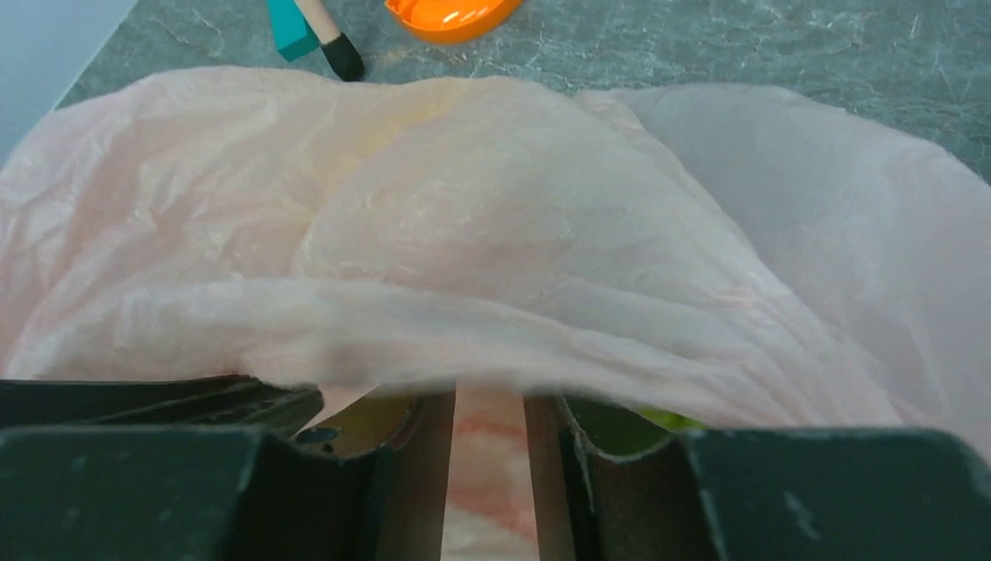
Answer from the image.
Q: Were the photo reflected across its vertical midline, where would the plastic bag at pixel column 283, row 227 end up, right or left?
A: right
Q: In normalised coordinates running from -1 at the right edge to +1 at the left edge, is the teal block at pixel column 293, row 35's horizontal coordinate negative or positive?
A: positive
